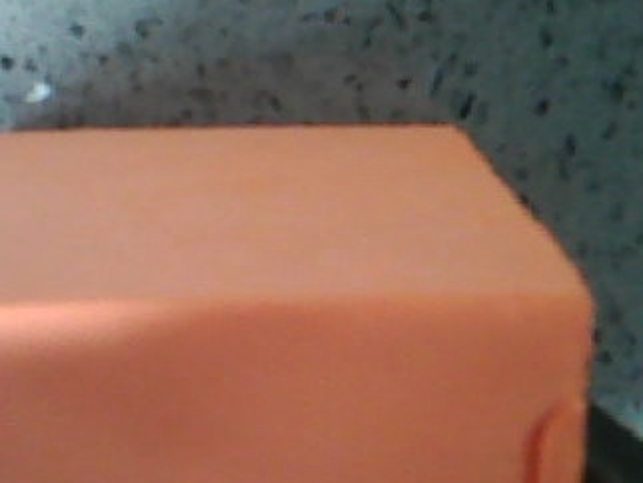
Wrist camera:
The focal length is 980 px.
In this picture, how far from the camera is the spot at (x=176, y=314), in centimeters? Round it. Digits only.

8

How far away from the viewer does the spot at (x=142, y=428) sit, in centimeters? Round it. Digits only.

8

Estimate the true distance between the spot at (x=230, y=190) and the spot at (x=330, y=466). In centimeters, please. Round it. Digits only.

3

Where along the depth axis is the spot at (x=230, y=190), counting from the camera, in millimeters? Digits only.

102

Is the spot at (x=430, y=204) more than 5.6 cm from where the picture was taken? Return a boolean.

true

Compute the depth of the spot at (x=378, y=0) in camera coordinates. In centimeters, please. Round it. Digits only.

13

